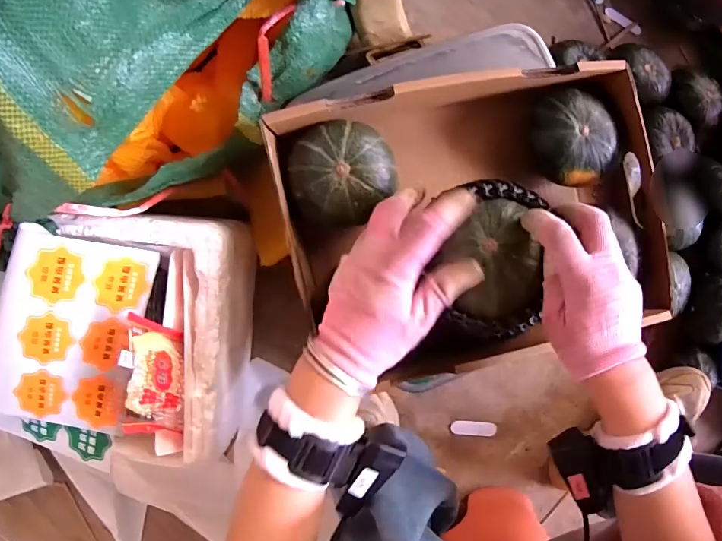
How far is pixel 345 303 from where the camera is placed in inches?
12.89

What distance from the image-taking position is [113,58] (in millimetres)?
255

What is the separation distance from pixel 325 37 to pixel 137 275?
287 mm

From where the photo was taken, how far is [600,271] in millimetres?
284

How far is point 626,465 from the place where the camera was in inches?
10.75

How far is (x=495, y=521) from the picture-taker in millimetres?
546

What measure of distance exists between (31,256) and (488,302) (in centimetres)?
37.8

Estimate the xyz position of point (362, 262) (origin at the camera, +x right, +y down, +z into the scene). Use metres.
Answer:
(0.001, -0.006, 0.329)

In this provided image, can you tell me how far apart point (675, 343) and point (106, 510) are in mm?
891

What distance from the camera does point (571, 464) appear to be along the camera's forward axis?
30.6 centimetres

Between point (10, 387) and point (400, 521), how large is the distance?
386 mm

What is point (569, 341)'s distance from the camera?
0.979 feet

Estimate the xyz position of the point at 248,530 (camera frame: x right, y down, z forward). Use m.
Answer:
(-0.084, 0.185, 0.291)

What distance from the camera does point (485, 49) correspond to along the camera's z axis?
0.438 m

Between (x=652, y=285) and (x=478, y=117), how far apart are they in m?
0.236

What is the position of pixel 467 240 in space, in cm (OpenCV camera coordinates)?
(7.8, -2.3, 33.9)

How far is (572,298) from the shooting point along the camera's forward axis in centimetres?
29.3
